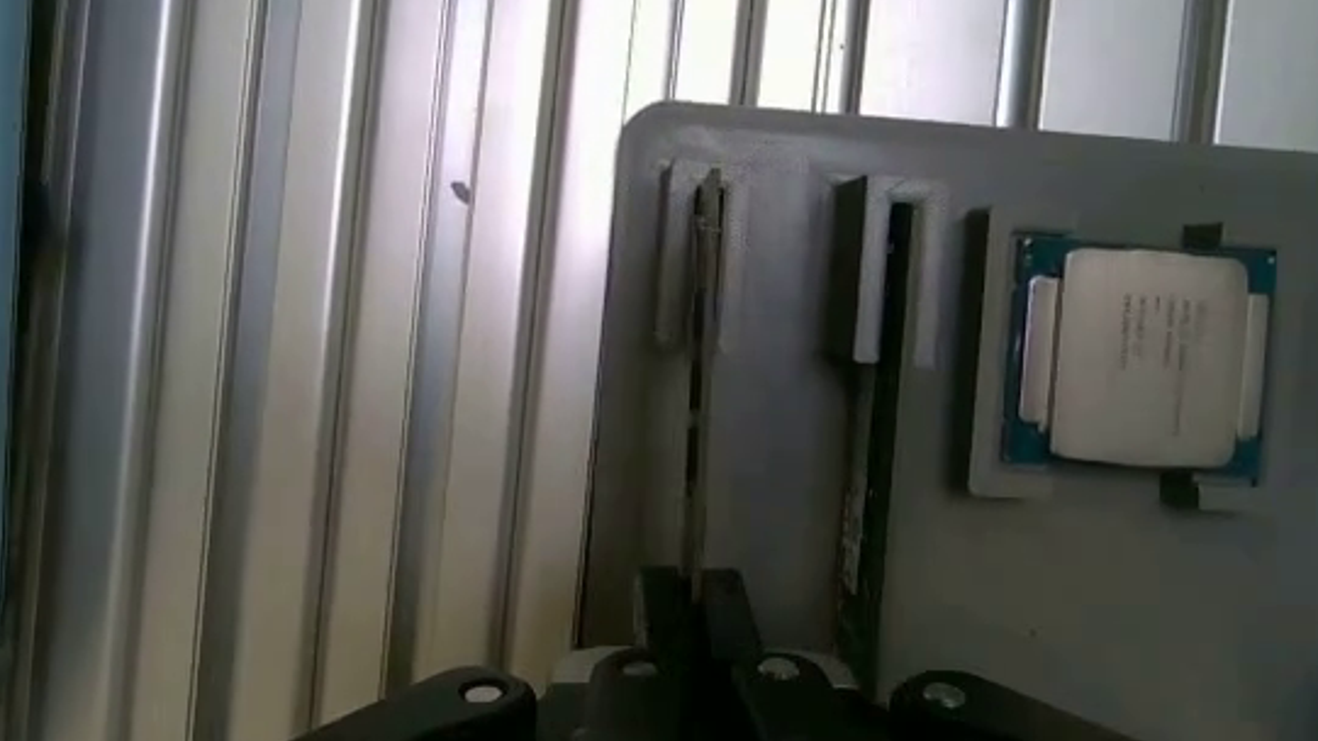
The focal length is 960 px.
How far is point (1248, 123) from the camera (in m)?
0.22
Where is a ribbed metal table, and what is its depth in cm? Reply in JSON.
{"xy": [320, 318], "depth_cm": 21.1}
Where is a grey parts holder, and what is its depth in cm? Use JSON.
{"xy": [773, 437], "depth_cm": 20.6}
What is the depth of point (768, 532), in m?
0.21
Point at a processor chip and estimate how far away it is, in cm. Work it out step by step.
Location: (1146, 349)
Edge pixels: (1012, 346), (1263, 365)
Apparent span = √((1263 − 1012)² + (365 − 346)²) = 252 px
Real span ≈ 5.3 cm
Depth = focal length × real span ÷ apparent span = 960 × 5.3 ÷ 252 = 20.2 cm
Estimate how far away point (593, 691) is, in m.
0.10
